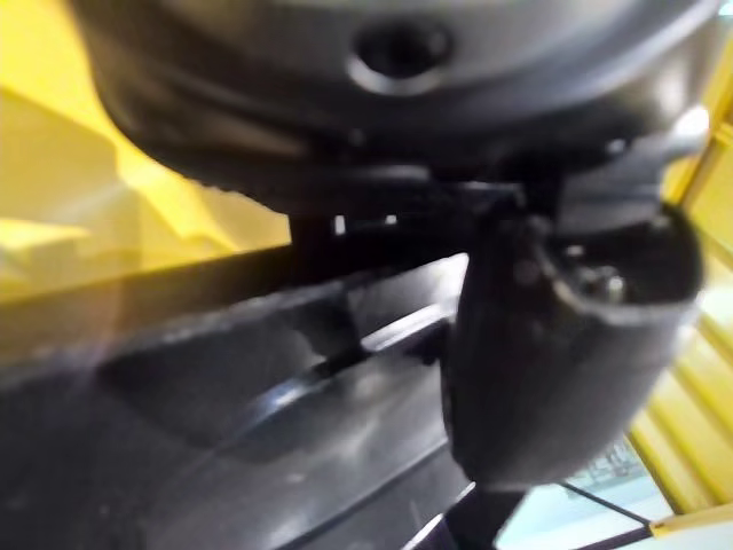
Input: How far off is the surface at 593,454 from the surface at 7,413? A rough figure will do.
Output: 10 centimetres
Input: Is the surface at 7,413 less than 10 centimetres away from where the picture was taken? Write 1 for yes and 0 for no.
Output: 1
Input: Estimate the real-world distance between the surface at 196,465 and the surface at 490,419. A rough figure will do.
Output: 6 centimetres
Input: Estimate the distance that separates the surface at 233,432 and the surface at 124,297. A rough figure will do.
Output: 3 centimetres
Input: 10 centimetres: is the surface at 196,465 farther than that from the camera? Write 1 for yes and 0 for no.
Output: 0
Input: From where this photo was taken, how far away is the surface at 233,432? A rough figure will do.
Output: 7 centimetres
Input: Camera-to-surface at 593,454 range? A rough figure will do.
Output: 7 centimetres
